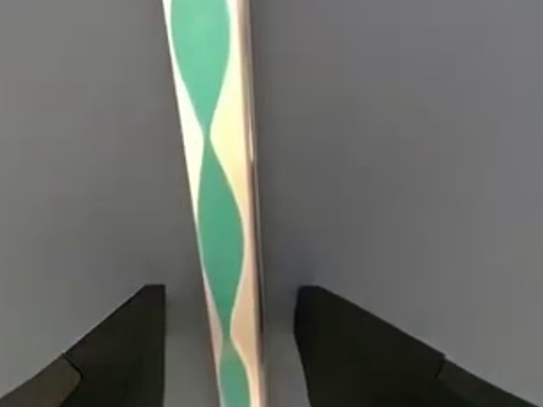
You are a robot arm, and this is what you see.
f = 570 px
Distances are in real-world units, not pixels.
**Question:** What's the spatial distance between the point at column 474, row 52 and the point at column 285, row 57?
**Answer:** Roughly 32 mm.

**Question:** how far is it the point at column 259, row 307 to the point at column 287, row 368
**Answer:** Close to 13 mm.

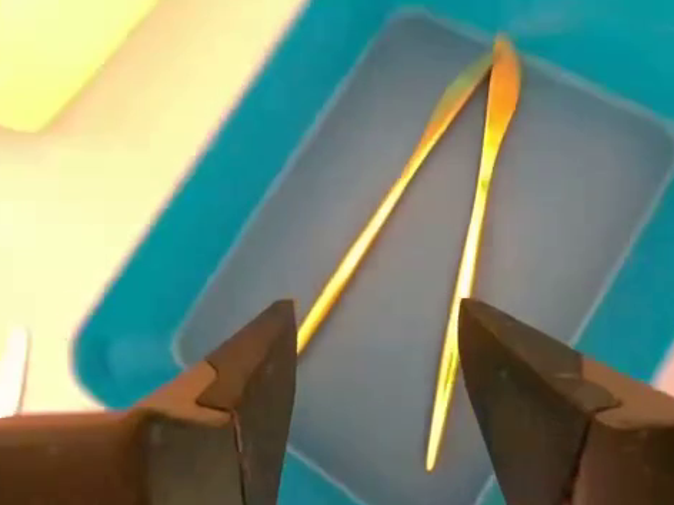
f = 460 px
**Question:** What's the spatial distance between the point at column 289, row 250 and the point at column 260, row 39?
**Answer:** Roughly 132 mm.

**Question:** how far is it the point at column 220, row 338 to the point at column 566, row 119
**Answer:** Close to 212 mm.

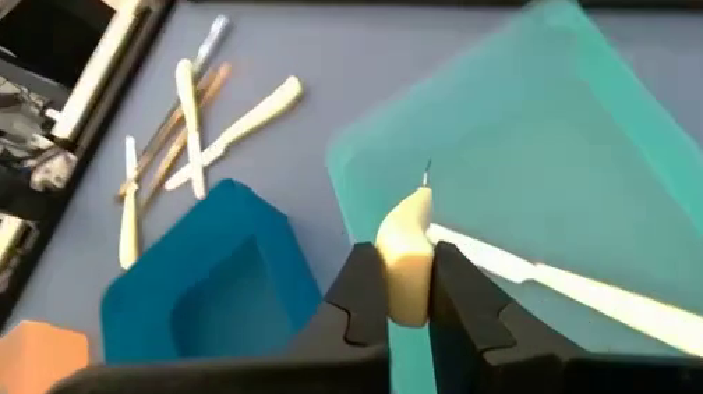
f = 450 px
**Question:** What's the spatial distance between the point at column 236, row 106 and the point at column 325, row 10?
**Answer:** Roughly 147 mm.

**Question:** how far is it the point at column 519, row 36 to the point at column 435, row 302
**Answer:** Close to 325 mm.

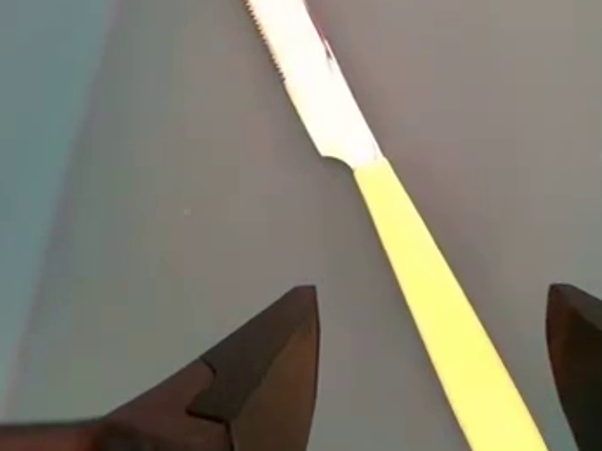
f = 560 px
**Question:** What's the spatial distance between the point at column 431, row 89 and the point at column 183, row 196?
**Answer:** Roughly 80 mm.

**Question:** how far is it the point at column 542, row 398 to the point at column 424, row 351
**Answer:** Close to 40 mm.

